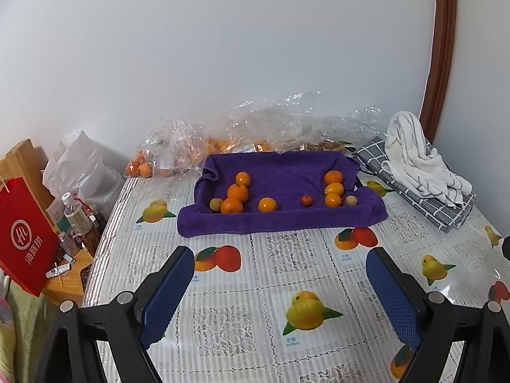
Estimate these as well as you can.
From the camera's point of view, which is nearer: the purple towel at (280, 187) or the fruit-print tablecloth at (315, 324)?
the fruit-print tablecloth
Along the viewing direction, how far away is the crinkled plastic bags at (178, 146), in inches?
~20.2 inches
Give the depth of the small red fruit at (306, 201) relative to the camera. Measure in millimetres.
~452 millimetres
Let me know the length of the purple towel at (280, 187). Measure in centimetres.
~35.0 centimetres
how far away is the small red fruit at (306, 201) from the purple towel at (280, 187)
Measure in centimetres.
~7.6 centimetres
